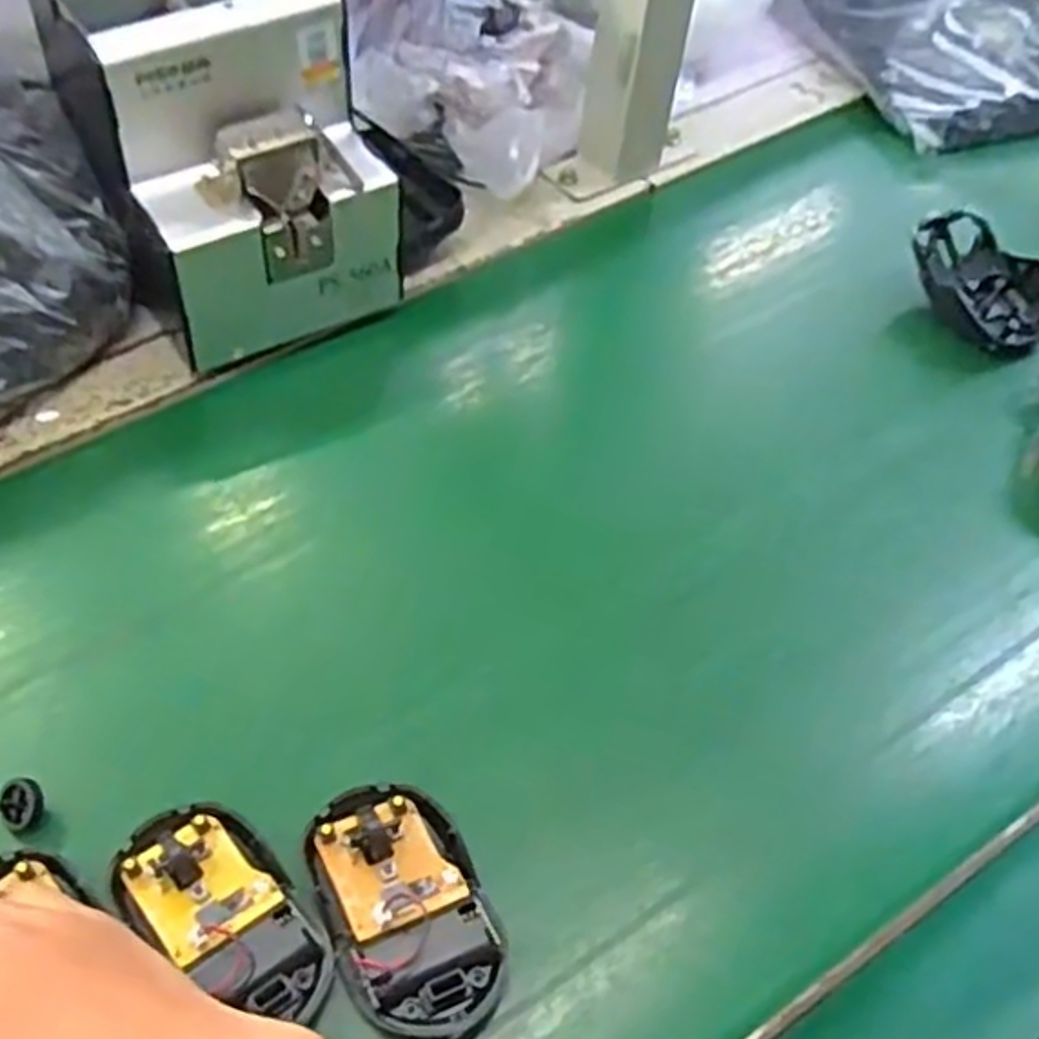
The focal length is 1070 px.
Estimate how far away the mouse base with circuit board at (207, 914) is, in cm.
39.0
